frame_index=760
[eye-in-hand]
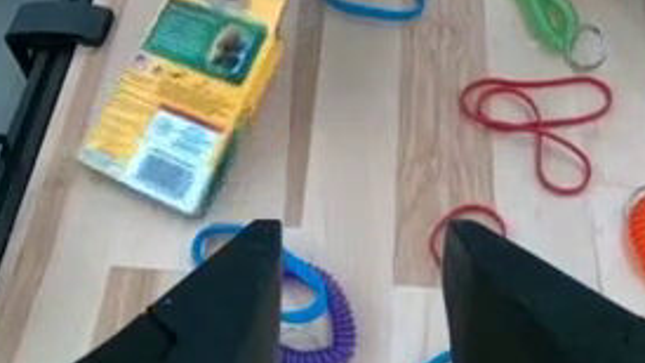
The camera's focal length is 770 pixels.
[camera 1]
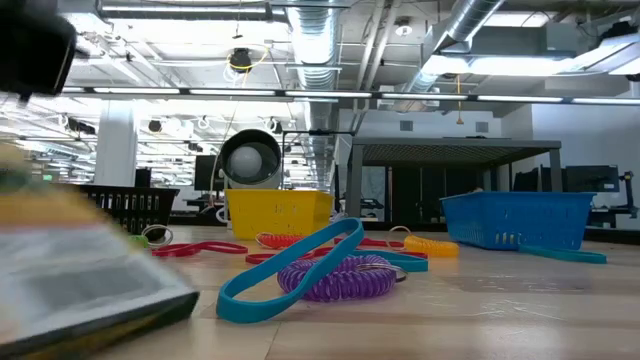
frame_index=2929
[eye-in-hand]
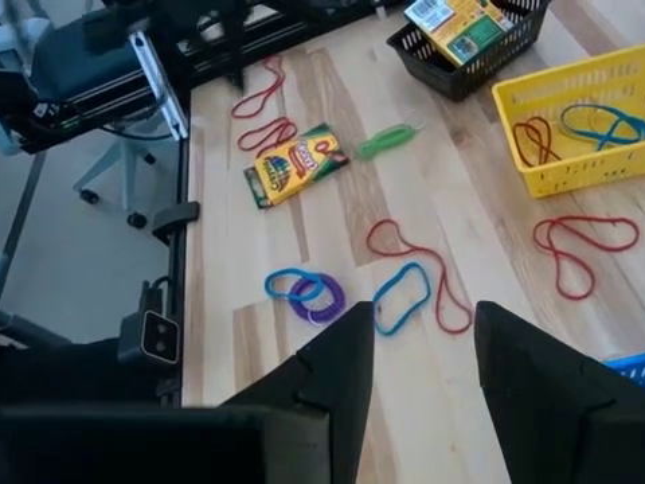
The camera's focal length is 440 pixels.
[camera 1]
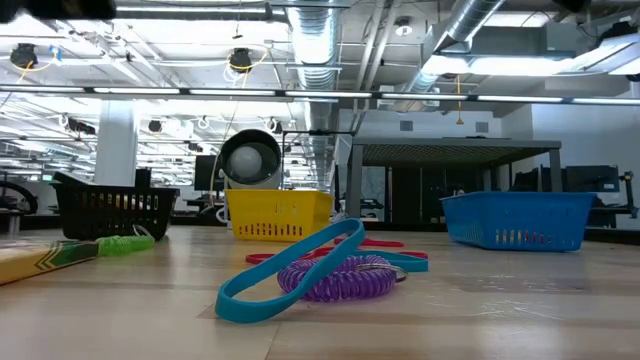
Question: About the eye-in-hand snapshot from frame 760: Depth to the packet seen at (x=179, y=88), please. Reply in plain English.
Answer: Roughly 38 cm.

